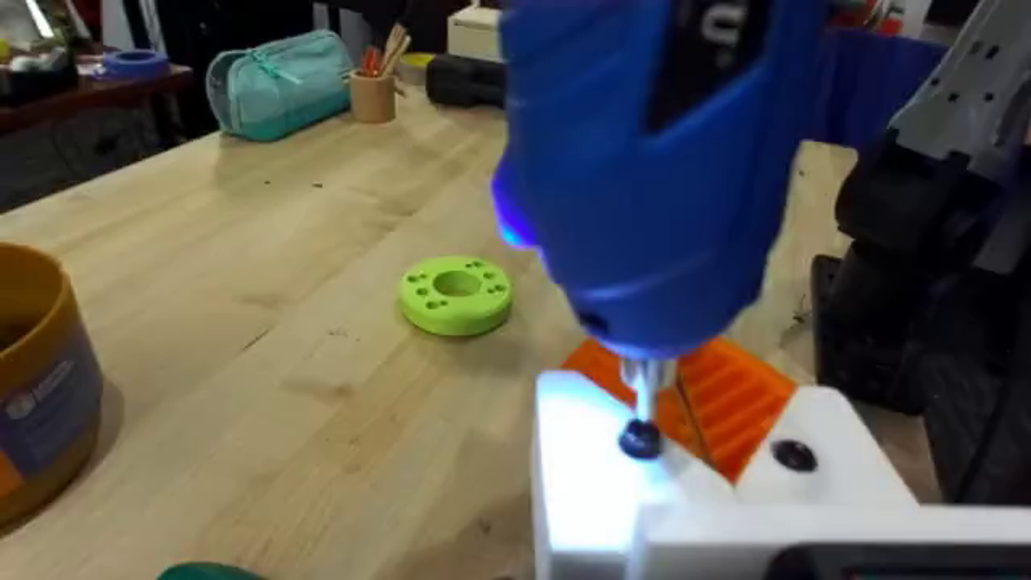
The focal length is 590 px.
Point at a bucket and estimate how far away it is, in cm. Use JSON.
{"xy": [33, 387], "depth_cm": 27.1}
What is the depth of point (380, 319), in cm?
44.8
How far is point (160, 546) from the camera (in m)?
0.29
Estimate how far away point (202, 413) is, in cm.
36.1
